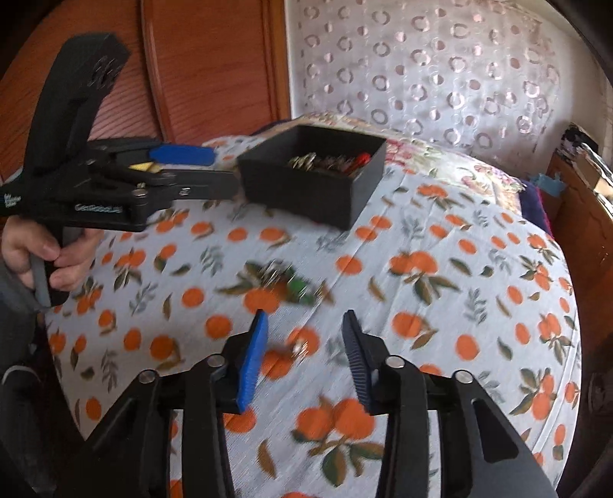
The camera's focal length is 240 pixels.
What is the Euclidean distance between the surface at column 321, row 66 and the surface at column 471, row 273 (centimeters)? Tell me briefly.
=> Straight-line distance, the surface at column 321, row 66 to the surface at column 471, row 273: 229.3 cm.
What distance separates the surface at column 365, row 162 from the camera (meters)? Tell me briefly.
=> The depth of the surface at column 365, row 162 is 0.202 m.
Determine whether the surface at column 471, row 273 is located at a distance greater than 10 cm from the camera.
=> yes
